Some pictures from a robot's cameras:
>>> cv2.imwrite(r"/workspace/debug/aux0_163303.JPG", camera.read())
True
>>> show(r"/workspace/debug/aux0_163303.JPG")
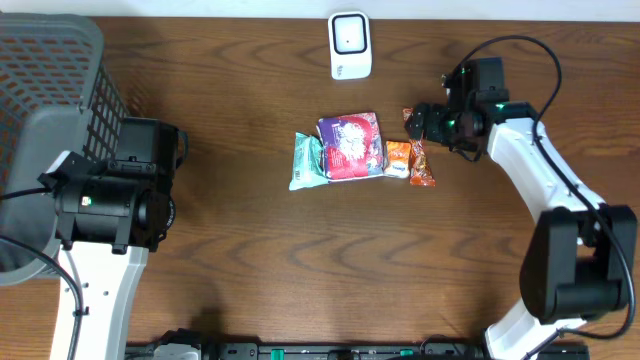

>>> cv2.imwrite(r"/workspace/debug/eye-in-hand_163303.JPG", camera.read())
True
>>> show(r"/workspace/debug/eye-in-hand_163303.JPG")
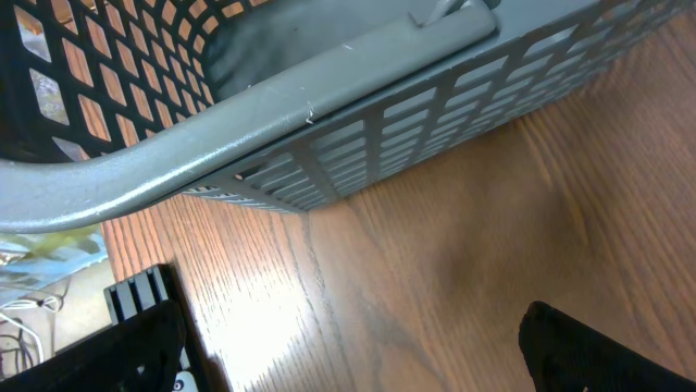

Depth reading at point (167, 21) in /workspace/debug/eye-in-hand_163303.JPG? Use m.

The depth is 0.294 meters.

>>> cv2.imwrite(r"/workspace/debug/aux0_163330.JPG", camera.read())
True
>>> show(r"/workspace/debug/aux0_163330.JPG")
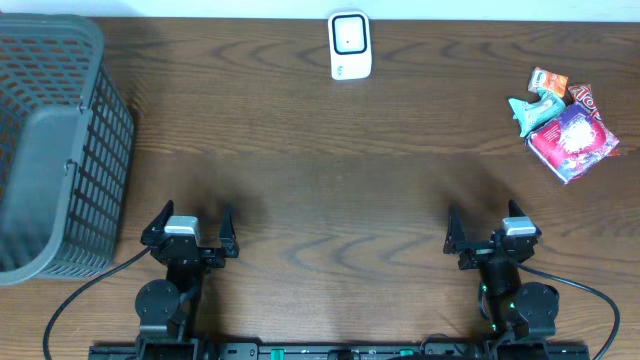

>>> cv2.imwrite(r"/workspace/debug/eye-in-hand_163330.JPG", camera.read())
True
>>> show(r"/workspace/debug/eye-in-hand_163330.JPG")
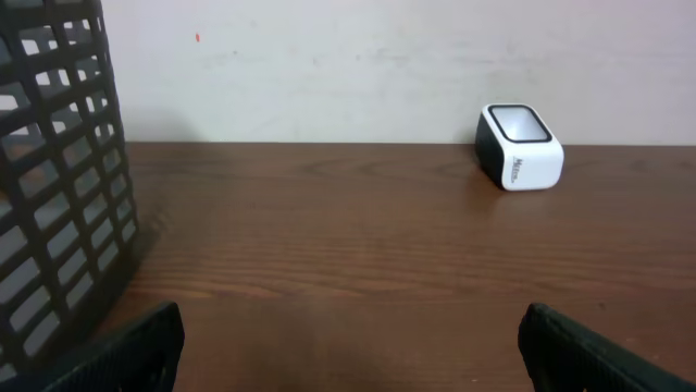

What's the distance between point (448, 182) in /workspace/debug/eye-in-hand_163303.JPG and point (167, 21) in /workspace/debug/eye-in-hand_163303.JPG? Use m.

It comes to 0.297 meters.

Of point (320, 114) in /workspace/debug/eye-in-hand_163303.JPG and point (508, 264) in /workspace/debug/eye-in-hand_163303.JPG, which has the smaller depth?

Closer: point (320, 114) in /workspace/debug/eye-in-hand_163303.JPG

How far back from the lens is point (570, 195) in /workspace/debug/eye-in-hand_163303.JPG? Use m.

I'd estimate 0.356 meters.

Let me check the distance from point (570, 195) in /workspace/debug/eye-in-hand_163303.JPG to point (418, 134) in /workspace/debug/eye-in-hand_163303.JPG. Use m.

I get 0.228 meters.

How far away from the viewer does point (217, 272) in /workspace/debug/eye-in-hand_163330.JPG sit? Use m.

About 0.340 meters.

